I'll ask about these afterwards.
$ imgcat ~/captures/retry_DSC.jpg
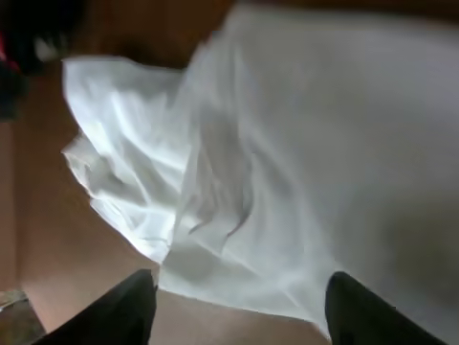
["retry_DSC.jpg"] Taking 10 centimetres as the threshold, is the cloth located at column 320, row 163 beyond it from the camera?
yep
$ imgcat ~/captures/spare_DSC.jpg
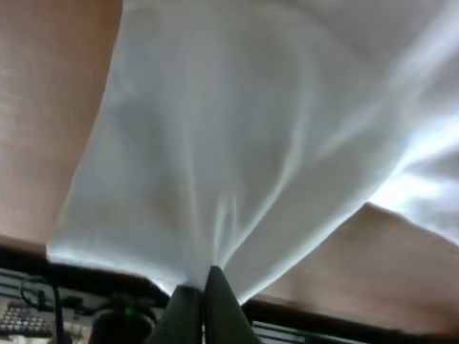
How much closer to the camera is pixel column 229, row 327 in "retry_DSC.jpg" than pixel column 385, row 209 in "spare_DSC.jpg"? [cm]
6.5 centimetres
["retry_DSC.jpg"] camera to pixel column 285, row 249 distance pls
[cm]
approx. 17.7 centimetres
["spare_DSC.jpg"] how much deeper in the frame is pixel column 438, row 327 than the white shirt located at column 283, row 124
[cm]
approx. 20.6 centimetres
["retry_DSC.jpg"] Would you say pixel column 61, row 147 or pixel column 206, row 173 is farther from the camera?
pixel column 61, row 147
